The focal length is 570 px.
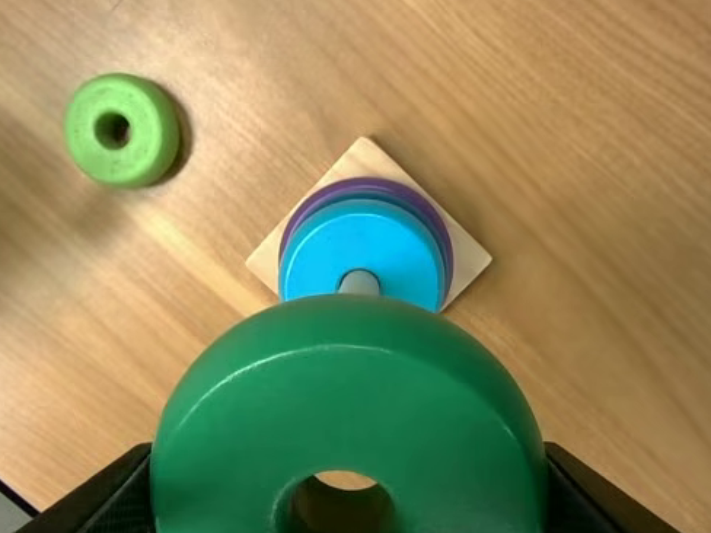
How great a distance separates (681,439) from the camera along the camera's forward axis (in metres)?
0.297

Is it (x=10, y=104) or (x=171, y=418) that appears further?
(x=10, y=104)

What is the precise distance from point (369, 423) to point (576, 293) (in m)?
0.231

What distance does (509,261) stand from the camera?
283 millimetres

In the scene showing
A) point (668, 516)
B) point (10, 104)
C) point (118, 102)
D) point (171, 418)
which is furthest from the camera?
point (668, 516)

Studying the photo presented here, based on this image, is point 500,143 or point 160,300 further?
point 160,300

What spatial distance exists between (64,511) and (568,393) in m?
0.273

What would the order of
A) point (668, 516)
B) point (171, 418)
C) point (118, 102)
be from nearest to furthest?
point (171, 418) → point (118, 102) → point (668, 516)

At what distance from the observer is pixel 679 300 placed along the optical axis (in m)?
0.283

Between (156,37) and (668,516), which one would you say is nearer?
(156,37)

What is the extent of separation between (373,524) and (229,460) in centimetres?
3.2

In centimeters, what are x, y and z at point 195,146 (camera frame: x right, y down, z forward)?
(-7.9, -6.0, 27.9)

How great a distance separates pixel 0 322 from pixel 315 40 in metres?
0.226

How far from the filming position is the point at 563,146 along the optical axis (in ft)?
0.889

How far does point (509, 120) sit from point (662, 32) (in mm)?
78

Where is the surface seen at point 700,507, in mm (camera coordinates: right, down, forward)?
(186, 130, 304)

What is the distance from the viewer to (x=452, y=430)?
81 millimetres

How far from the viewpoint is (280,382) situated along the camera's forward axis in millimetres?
80

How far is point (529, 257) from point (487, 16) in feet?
0.379

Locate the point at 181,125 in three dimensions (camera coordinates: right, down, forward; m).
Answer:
(-0.086, -0.070, 0.278)

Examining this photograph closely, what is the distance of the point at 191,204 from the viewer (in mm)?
285

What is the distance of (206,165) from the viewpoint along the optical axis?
28.1 cm

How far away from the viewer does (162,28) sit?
0.883ft
